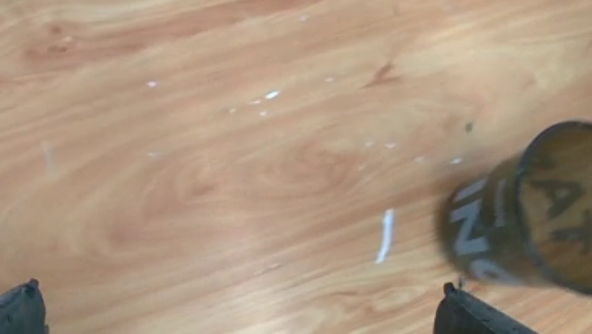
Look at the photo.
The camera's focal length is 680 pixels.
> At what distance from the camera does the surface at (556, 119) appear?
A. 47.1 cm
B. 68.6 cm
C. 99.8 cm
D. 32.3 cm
A. 47.1 cm
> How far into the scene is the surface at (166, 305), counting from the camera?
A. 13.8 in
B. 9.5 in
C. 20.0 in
A. 13.8 in
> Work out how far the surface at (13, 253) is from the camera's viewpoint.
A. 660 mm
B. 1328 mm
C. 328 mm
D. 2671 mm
C. 328 mm
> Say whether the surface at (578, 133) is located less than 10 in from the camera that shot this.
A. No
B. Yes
A. No
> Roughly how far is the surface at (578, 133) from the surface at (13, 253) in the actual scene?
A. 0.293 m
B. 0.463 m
A. 0.293 m
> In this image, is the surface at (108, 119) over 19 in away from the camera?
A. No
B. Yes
A. No
